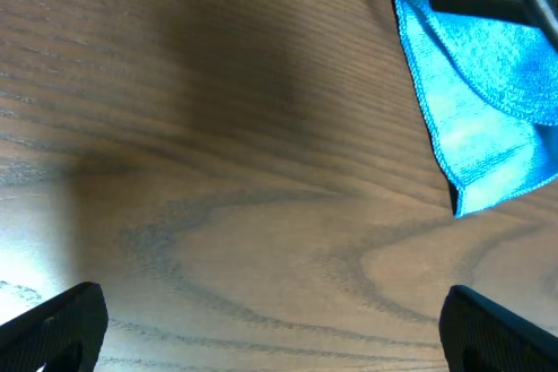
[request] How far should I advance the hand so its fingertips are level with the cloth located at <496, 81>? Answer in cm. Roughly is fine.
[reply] 19 centimetres
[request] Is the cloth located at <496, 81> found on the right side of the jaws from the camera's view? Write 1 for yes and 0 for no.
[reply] 1
